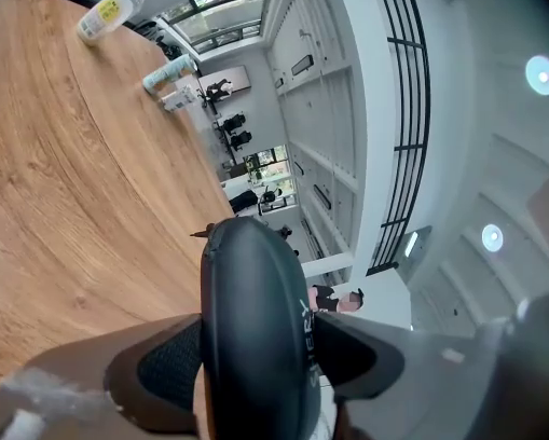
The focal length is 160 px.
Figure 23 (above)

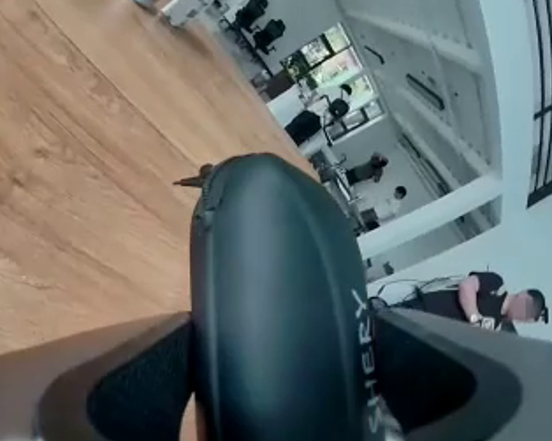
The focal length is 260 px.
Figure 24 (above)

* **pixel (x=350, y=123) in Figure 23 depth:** 2.32 m
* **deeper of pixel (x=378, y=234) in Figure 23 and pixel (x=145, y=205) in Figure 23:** Pixel (x=378, y=234) in Figure 23
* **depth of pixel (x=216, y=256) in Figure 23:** 0.09 m
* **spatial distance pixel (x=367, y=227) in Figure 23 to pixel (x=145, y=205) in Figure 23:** 3.01 m
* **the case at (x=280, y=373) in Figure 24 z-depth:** 0.09 m
